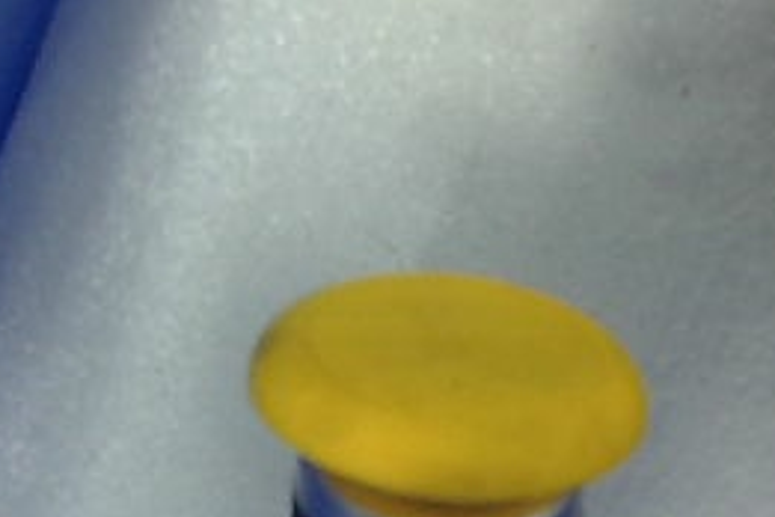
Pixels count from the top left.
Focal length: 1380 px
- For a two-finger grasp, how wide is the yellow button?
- 3.7 cm
